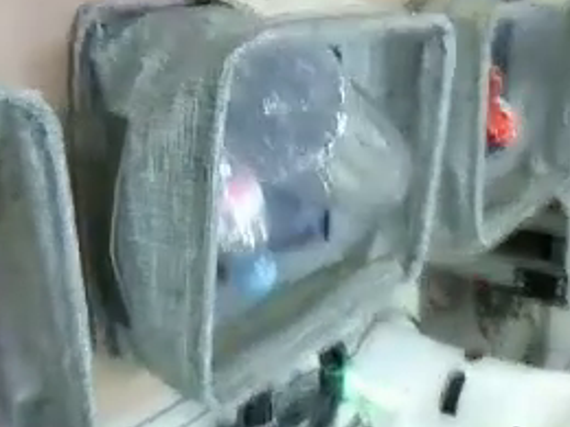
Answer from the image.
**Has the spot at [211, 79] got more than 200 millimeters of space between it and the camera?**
yes

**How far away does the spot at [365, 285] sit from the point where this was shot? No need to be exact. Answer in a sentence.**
Seen from the camera, the spot at [365, 285] lies at a depth of 625 millimeters.

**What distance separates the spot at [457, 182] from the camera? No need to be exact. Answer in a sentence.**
Along the camera's viewing axis, the spot at [457, 182] is 720 millimeters out.

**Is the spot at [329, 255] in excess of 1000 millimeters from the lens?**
no

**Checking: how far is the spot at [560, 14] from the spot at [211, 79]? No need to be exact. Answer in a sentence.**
Going straight from the spot at [560, 14] to the spot at [211, 79] covers 636 millimeters.

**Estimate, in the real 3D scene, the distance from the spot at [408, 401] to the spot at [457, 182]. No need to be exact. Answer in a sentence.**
The distance separating the spot at [408, 401] and the spot at [457, 182] is roughly 343 millimeters.

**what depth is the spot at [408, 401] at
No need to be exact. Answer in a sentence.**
The spot at [408, 401] has a depth from the camera of 947 millimeters.

